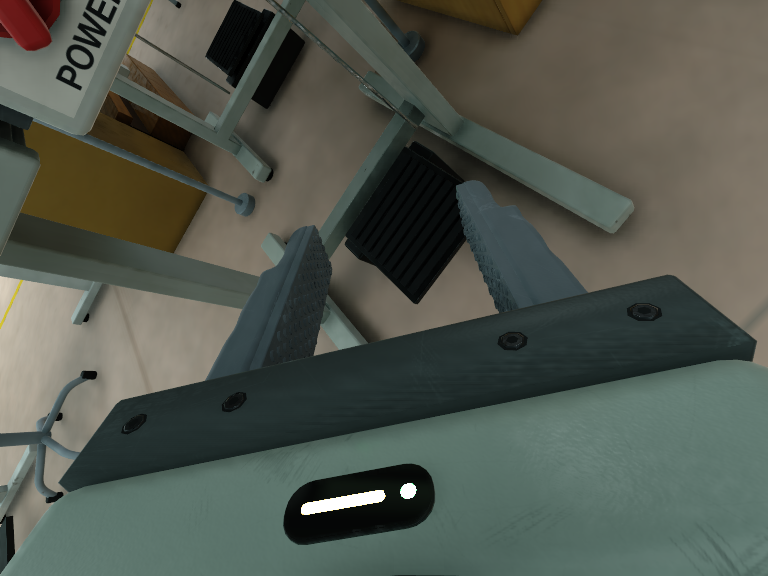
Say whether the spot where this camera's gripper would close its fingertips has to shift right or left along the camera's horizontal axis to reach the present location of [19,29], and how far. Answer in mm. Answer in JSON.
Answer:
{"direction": "left", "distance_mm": 117}

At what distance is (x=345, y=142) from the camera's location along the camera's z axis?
3.546 ft

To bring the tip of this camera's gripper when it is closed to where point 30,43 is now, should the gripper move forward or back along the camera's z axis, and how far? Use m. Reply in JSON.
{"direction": "back", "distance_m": 0.052}

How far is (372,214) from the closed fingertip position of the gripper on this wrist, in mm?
582

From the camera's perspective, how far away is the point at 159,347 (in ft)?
4.768

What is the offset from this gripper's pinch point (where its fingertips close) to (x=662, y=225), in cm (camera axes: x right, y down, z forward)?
(41.2, -6.7, 43.0)

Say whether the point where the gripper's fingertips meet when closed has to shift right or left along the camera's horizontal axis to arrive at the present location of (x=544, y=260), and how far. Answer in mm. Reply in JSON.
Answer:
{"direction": "right", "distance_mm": 38}

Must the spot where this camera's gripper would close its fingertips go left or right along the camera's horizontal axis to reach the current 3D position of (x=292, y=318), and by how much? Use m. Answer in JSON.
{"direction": "left", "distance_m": 0.031}

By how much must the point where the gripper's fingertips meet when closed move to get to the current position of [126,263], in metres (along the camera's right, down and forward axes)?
(-0.372, -0.009, 0.406)

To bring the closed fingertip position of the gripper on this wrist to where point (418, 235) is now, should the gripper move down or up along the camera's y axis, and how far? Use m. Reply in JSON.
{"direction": "up", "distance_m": 0.062}

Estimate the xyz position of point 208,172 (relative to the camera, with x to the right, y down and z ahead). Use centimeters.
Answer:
(-64.0, -42.1, 150.0)

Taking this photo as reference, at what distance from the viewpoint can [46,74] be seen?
0.523ft

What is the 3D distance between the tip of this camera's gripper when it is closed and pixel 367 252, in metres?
0.566

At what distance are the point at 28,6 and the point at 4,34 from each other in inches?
0.89

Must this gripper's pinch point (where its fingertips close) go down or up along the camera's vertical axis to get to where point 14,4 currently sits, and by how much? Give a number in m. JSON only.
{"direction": "up", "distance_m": 0.060}

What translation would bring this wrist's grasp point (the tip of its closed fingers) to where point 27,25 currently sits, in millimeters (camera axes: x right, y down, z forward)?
(-114, -56, -55)

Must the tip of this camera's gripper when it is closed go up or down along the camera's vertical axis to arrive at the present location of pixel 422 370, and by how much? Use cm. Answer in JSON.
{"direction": "down", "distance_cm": 4.0}

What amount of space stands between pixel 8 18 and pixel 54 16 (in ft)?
0.075

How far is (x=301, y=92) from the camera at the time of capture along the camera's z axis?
124.9cm
